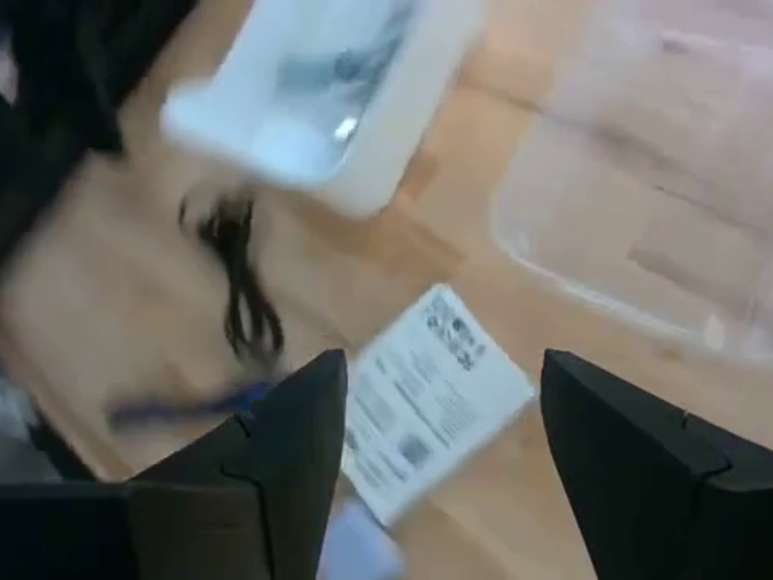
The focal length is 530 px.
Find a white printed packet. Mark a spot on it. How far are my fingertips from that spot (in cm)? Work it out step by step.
Where the fingertips would meet: at (455, 380), depth: about 10.9 cm
White printed packet: at (429, 400), depth: about 28.9 cm
Forward = object depth - fingertip depth = 28.9 - 10.9 = 18.0 cm
Right of the fingertips: about 0.3 cm
Down from the fingertips: about 4.1 cm
Straight-line distance = sqrt(forward^2 + right^2 + down^2) = sqrt(18.0^2 + 0.3^2 + 4.1^2) = 18.5 cm
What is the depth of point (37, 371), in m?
0.420
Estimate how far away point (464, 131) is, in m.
0.346
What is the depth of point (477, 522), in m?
0.291
